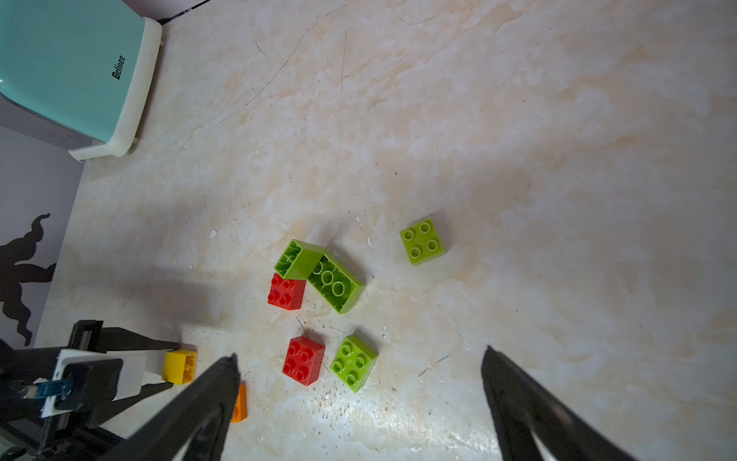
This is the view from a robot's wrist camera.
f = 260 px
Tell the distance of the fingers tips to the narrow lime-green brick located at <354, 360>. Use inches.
Around 6.0 inches.

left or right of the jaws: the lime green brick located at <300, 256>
Left.

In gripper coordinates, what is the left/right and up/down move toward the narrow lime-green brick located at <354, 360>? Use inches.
Left by 0.2 inches, then down by 4.7 inches.

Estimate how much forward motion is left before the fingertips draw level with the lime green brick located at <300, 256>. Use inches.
Around 5.3 inches.

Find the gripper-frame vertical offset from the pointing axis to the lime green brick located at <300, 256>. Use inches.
Down by 1.7 inches.

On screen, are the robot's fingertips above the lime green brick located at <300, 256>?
No.

